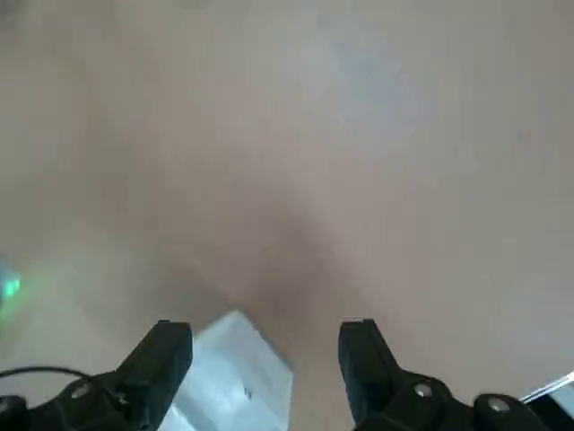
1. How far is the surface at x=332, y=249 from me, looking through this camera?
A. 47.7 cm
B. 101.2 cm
A
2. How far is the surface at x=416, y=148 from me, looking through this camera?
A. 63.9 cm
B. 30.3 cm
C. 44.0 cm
C
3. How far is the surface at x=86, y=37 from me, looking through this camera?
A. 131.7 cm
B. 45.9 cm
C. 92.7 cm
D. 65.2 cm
B
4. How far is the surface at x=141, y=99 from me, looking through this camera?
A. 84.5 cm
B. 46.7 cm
B
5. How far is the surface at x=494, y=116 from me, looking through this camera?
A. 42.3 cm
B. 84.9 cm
A
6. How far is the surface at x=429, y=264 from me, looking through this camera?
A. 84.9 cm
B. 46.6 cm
B
